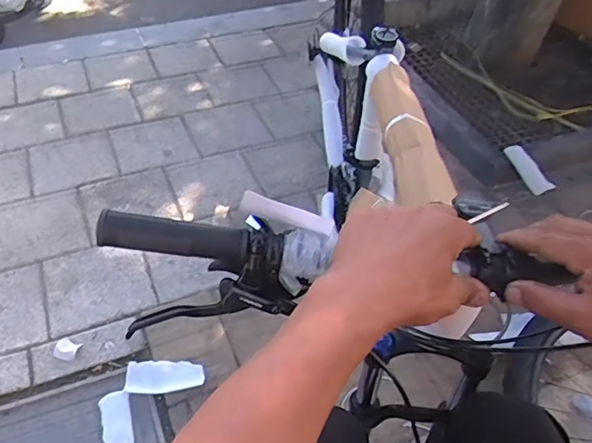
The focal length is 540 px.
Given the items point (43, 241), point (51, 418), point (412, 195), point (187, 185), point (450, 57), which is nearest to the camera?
point (412, 195)

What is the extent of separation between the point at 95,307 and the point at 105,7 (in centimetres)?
187.5

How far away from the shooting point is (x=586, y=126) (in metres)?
1.791

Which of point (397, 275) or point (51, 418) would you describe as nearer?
point (397, 275)

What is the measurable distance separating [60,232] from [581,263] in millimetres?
1312

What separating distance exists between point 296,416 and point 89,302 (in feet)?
3.498

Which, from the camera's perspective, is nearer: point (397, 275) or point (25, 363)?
point (397, 275)

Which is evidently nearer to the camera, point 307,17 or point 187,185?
point 187,185

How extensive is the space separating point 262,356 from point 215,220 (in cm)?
115.2

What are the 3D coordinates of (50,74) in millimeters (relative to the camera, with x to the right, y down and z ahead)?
(-872, -525, 1913)

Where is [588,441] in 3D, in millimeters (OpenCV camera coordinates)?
(549, 413, 1037)

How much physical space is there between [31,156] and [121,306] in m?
0.675

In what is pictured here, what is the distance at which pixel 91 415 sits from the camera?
110.0 cm

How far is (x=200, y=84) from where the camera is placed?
191.2cm

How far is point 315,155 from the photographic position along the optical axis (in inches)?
65.50

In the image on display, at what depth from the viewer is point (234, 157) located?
1.651 m

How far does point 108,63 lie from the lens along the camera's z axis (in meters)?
2.013

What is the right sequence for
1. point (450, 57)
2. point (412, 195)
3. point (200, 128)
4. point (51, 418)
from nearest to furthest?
point (412, 195)
point (51, 418)
point (200, 128)
point (450, 57)

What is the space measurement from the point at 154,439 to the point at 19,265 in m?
0.594

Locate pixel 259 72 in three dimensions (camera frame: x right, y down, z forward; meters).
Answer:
(-0.130, -0.534, 1.947)

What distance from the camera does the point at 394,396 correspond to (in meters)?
1.146

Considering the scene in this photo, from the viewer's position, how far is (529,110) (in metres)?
1.950

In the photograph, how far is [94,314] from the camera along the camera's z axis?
50.18 inches
